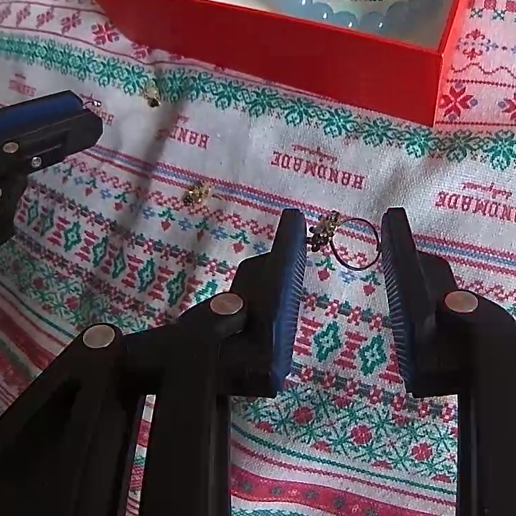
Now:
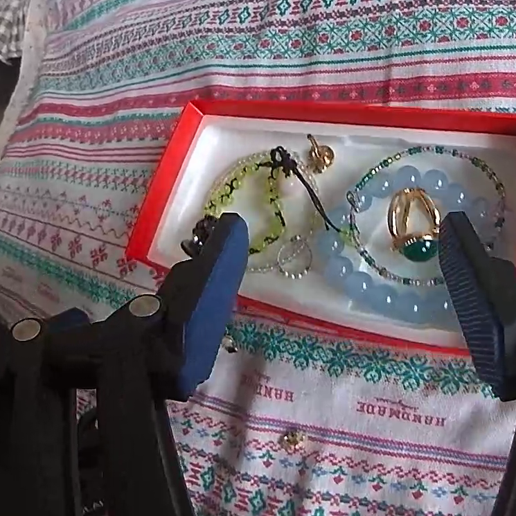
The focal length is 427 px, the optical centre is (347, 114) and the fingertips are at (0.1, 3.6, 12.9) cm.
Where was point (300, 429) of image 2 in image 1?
[208, 183]
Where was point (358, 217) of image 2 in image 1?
out of view
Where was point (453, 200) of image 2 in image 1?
out of view
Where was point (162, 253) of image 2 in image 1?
out of view
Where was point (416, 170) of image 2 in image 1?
out of view
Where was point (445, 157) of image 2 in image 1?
out of view
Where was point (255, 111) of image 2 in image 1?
out of view
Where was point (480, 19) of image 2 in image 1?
out of view
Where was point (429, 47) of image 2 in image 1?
out of view
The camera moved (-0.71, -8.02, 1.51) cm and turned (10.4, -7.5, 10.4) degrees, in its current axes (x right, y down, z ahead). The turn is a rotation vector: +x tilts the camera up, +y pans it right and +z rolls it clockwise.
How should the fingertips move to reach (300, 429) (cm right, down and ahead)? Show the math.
In image 1: (208, 183)
Lens distortion: too large to triangulate
Estimated depth ≈ 16.4 cm
Right of the camera ≈ -2.3 cm
Down from the camera ≈ 15.2 cm
Offset = (right, down, depth) - fingertips = (-2.3, 15.2, 16.4) - (0.1, 3.6, 12.9) = (-2.4, 11.6, 3.5) cm
Would the fingertips close on that exact spot? no
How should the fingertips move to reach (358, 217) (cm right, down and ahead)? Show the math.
In image 1: out of view, so can't triangulate
Estimated depth ≈ 17.5 cm
Right of the camera = (x - centre x) × depth / focal length = (358 - 347) × 17.5 / 427 = 0.5 cm
Down from the camera = (y - centre y) × depth / focal length = (217 - 114) × 17.5 / 427 = 4.2 cm
Offset = (right, down, depth) - fingertips = (0.5, 4.2, 17.5) - (0.1, 3.6, 12.9) = (0.4, 0.6, 4.6) cm
Would the fingertips close on that exact spot? no
